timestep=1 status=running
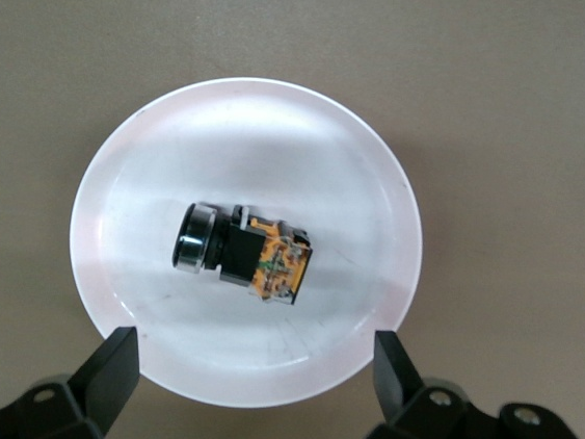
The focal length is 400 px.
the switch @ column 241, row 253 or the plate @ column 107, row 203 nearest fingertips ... the switch
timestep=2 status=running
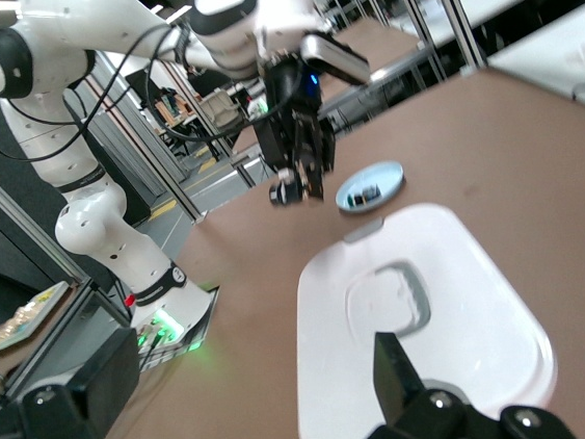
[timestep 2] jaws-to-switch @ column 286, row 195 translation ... right: 1 inch; up: 0 inches; forward: 16 inches
